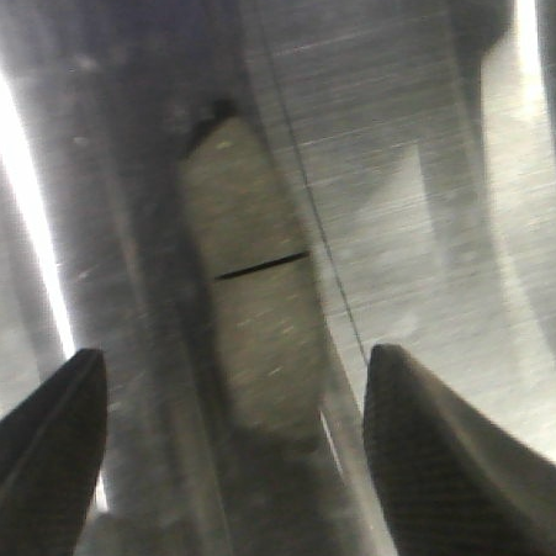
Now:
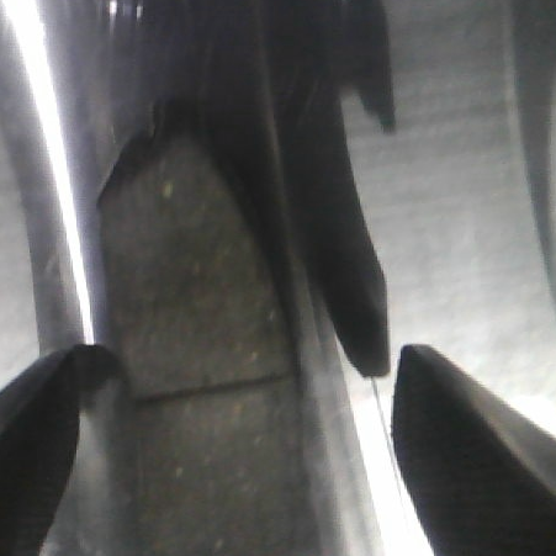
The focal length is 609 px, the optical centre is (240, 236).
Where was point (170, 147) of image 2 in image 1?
[211, 128]
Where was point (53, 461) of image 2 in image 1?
on the gripper
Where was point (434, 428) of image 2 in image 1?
on the gripper
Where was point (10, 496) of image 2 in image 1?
on the gripper
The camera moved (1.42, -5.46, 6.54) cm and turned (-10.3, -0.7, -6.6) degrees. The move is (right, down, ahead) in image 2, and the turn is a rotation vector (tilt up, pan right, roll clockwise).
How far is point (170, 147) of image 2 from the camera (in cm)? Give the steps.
In image 1: (211, 128)
Lens distortion: small
With the camera's turn undone = (211, 128) rotated by (10.3, 0.7, 6.6) degrees = (237, 8)
Disparity in y = 8 - 147 = -139 px
Pixels from centre = 8 - 236 = -228 px
Depth = (focal length * move down - pixels from centre * move ahead) / disparity = (609 * (-5.46) - (-228) * 6.54) / (-139) = (-3325.14 - (-1491.12)) / (-139) = -1834.02 / (-139) = 13.2 cm
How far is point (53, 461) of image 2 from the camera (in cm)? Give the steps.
In image 1: it moves with the camera, so can't triangulate
Estimated depth ≈ 10.2 cm
